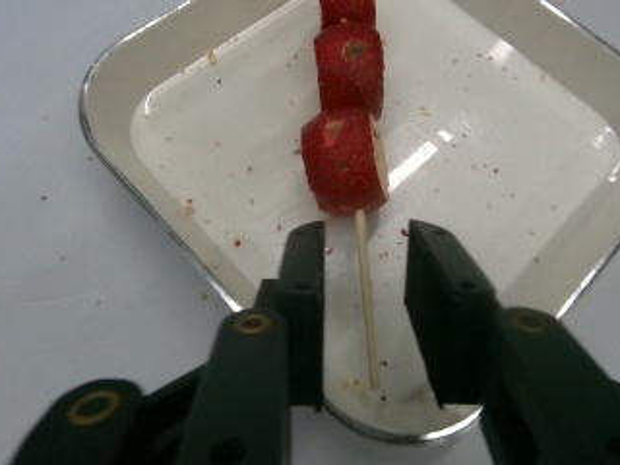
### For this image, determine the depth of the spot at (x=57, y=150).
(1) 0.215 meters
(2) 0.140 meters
2

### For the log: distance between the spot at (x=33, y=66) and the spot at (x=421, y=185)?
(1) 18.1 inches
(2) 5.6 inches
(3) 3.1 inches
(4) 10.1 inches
2

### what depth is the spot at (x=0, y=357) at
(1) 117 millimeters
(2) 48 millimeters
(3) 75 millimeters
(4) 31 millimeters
1

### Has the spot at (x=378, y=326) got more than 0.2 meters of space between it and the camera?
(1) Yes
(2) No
2

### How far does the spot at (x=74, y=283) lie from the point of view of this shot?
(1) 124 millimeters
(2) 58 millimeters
1

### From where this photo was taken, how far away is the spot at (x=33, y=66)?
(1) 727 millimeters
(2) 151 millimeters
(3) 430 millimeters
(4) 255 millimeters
2

